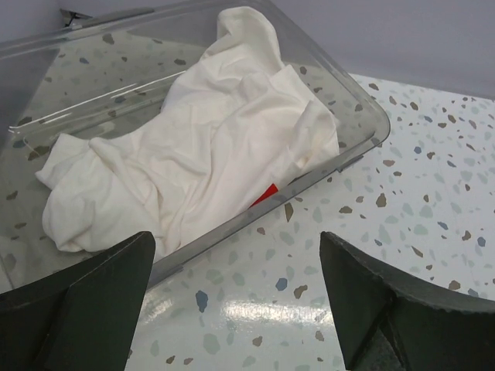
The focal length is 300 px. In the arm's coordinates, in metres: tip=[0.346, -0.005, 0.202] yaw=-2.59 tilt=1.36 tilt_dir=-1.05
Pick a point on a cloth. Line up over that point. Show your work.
Cloth: pixel (240, 127)
Spot straight below the gripper: (214, 302)
Error right in the picture ≈ 0.016 m
Error up in the picture ≈ 0.202 m
Picture right, in the arm's axes = (cos(yaw), sin(yaw)) = (cos(-2.59), sin(-2.59)) = (-0.852, -0.524)
Picture up, in the arm's axes = (-sin(yaw), cos(yaw)) = (0.524, -0.852)
Move = error right × picture right + error up × picture up = 0.016 × (-0.852, -0.524) + 0.202 × (0.524, -0.852) = (0.092, -0.180) m
Goal = tip + move = (0.346, -0.005) + (0.092, -0.180) = (0.438, -0.185) m
Length of the move = √(0.092² + (-0.180)²) = 0.202 m
Lined up already (within 0.02 m)? 0.202 ≥ 0.02, so no
